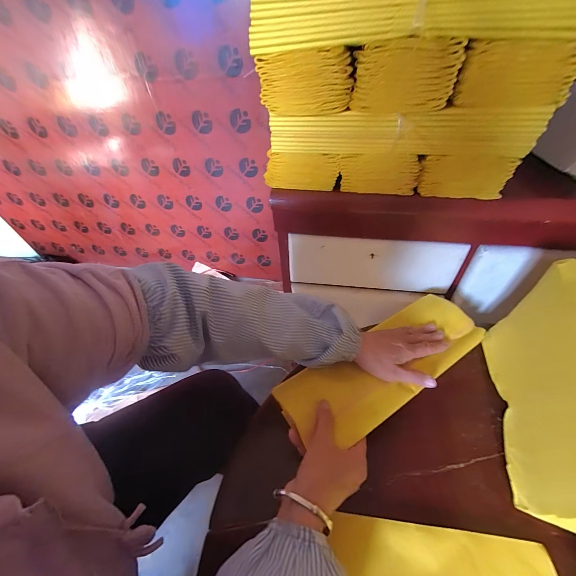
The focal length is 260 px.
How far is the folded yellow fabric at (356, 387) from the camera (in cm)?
40.4
